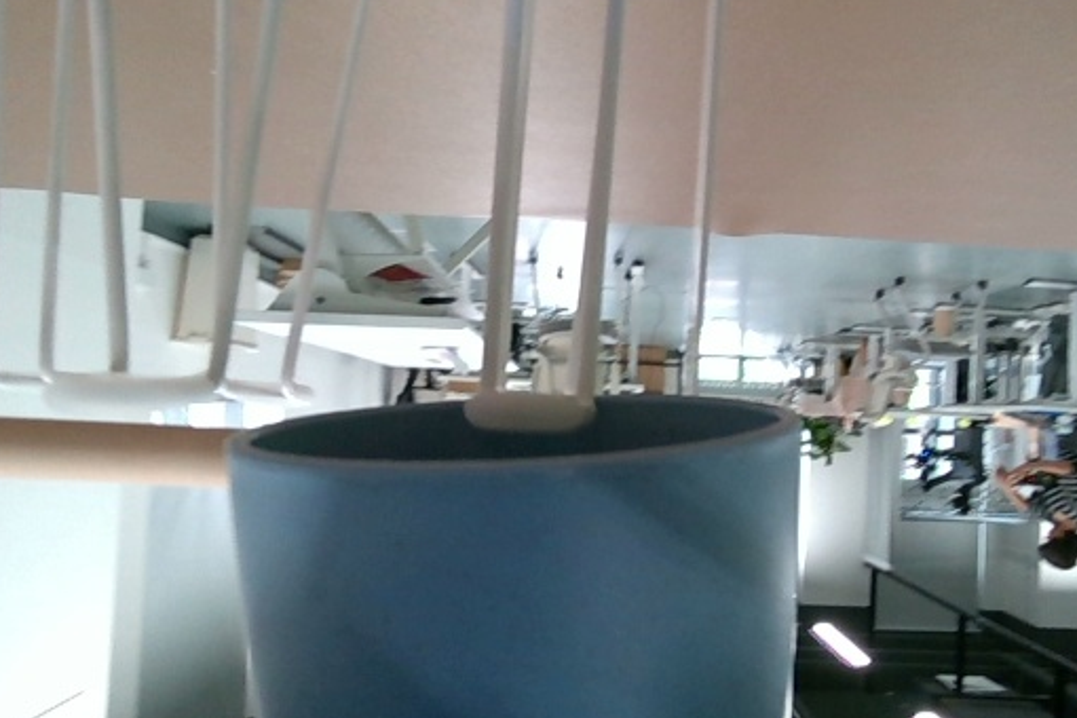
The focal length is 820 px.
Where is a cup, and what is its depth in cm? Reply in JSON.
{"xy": [516, 655], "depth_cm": 8.4}
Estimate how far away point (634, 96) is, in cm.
38.6
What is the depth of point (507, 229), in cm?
15.6
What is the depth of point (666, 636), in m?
0.088
